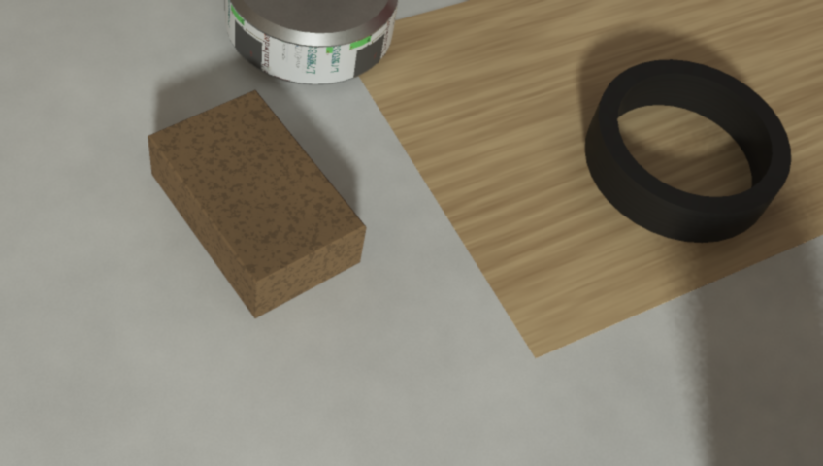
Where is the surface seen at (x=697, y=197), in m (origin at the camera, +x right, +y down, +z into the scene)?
(0.130, -0.016, 0.469)

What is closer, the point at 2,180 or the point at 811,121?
the point at 2,180

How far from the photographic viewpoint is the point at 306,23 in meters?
0.481

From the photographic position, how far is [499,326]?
0.444 m

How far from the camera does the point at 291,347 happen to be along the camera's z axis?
0.425m

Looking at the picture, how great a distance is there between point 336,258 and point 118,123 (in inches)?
5.05

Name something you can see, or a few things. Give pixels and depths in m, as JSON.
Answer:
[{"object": "box", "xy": [256, 202], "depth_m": 0.428}]

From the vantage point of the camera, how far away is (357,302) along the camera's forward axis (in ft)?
1.448

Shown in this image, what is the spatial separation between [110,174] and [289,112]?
0.090 m

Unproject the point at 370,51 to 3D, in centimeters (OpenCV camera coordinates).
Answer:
(-2.0, -8.8, 50.0)

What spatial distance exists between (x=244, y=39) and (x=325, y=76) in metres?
0.043

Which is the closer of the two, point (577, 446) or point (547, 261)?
point (577, 446)

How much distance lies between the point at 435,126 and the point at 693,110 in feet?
0.452

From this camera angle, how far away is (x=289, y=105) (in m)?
0.498

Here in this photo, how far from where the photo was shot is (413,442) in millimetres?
409

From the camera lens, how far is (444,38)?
1.764 feet

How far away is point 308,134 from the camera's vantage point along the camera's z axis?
1.605ft
